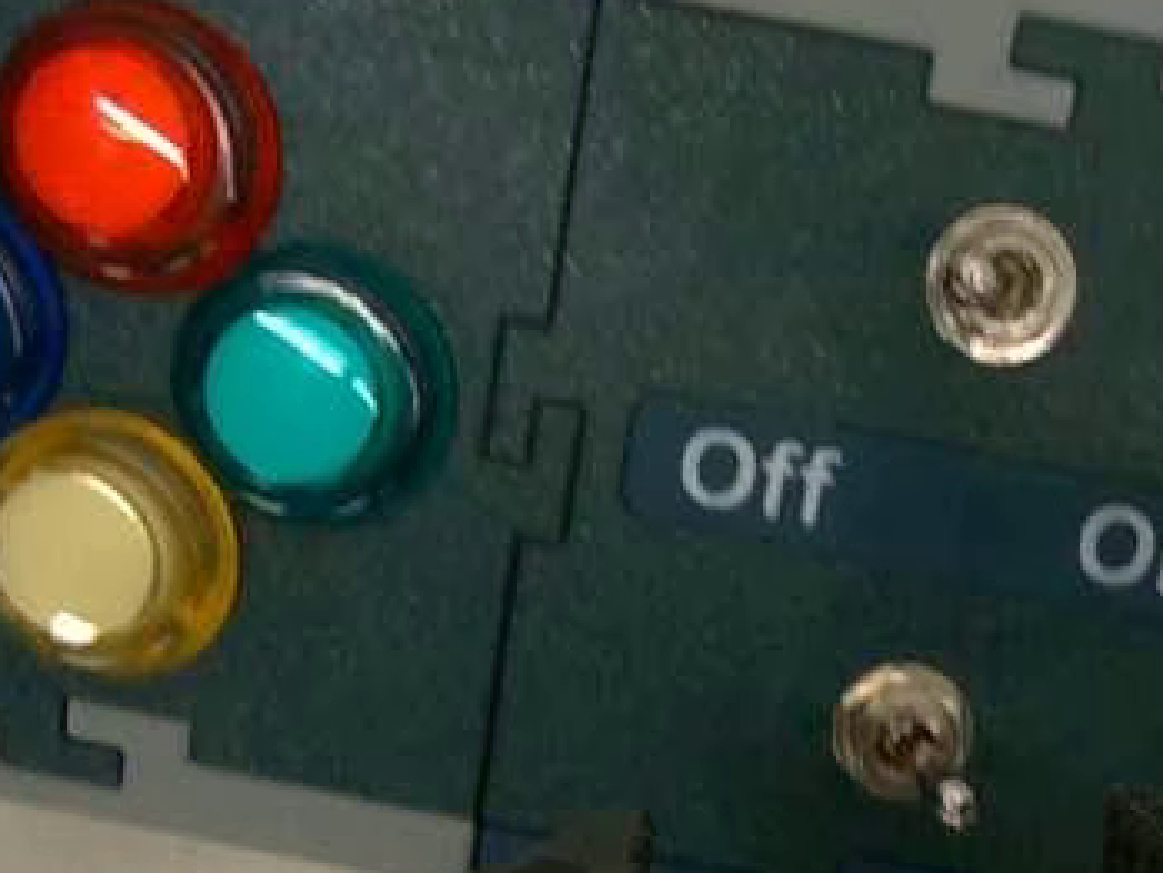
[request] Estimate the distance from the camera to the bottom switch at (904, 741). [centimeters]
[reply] The photo places the bottom switch at (904, 741) at a depth of 16.8 centimetres.
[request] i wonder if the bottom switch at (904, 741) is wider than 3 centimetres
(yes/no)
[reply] no
